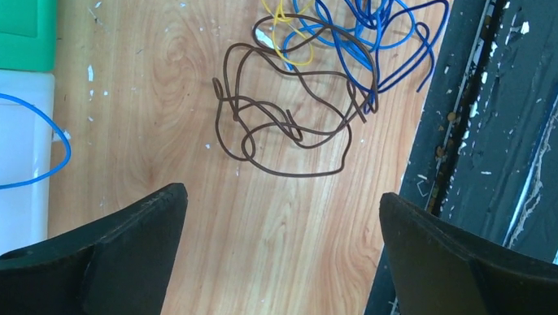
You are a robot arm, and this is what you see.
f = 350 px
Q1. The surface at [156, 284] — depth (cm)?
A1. Around 12.0 centimetres

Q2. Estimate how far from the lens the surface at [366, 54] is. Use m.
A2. Around 0.221 metres

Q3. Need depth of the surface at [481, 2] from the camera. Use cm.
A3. Around 23.2 centimetres

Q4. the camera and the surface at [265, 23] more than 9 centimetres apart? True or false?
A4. True

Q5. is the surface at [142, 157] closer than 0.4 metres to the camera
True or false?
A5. True

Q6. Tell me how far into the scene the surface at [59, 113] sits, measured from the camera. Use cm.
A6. Around 20.4 centimetres

